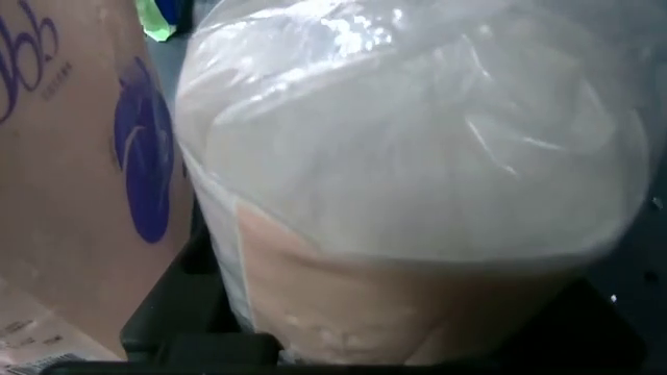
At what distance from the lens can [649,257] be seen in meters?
0.16

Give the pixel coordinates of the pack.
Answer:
(418, 156)
